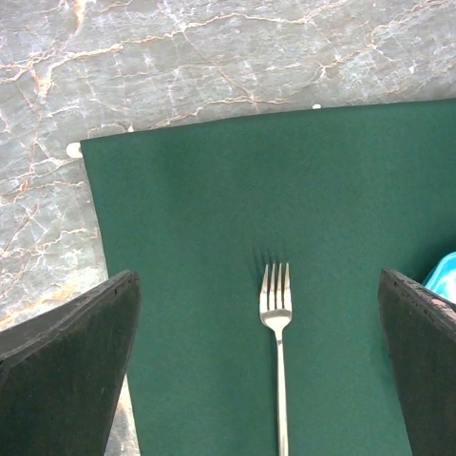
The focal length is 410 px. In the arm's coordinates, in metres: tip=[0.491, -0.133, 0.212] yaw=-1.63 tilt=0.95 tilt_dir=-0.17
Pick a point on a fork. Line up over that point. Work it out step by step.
Fork: pixel (275, 296)
Going straight down, the gripper lands at: (225, 265)
Error right in the image: about 0.041 m
Error up in the image: about -0.027 m
Image right, in the arm's axes = (cos(yaw), sin(yaw)) = (cos(-1.63), sin(-1.63)) = (-0.059, -0.998)
Image up, in the arm's axes = (-sin(yaw), cos(yaw)) = (0.998, -0.059)
Move = error right * image right + error up * image up = 0.041 * (-0.059, -0.998) + (-0.027) * (0.998, -0.059) = (-0.029, -0.039) m
Target = tip + move = (0.491, -0.133) + (-0.029, -0.039) = (0.462, -0.172) m
Distance to move = sqrt((-0.029)^2 + (-0.039)^2) = 0.049 m
Lined up to begin with (within 0.02 m)? 0.049 >= 0.02, so no
